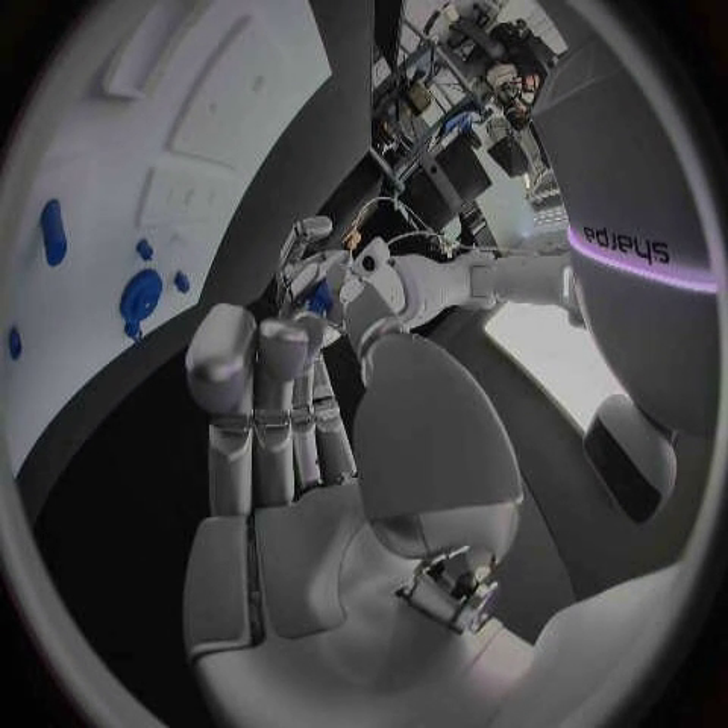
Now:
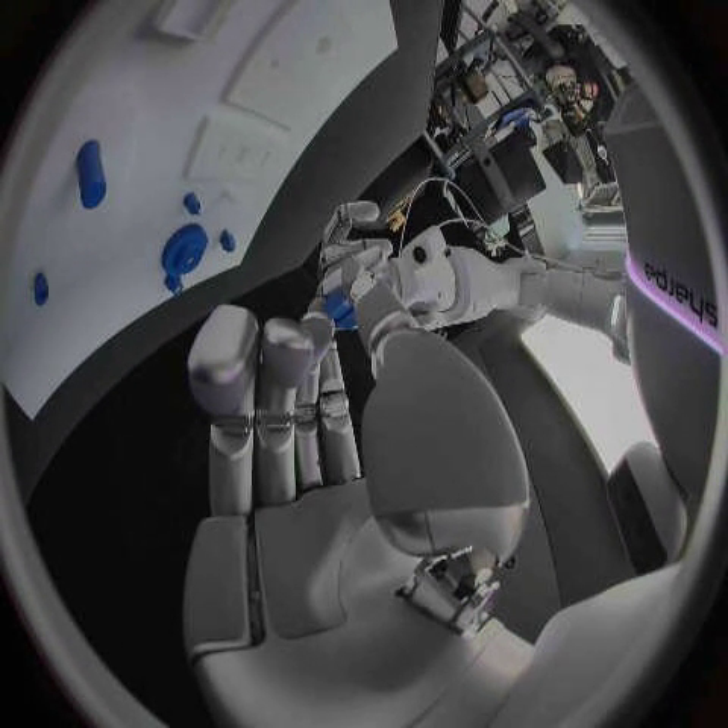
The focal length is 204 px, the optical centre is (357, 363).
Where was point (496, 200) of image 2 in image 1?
[446, 205]
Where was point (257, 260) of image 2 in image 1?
[213, 296]
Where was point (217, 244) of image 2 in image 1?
[172, 286]
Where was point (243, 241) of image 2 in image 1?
[198, 280]
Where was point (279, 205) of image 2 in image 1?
[231, 241]
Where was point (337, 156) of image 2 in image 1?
[283, 186]
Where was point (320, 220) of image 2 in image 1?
[273, 249]
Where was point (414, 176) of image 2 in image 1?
[364, 195]
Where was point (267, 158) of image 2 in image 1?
[213, 197]
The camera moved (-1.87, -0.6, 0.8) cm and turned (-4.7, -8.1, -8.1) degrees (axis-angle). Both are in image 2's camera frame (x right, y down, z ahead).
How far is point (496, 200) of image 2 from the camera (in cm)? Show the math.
In image 1: (446, 205)
Lens distortion: too large to triangulate
Depth ≈ 76.1 cm
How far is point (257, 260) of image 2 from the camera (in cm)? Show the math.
In image 1: (213, 296)
Lens distortion: too large to triangulate
Depth ≈ 39.7 cm
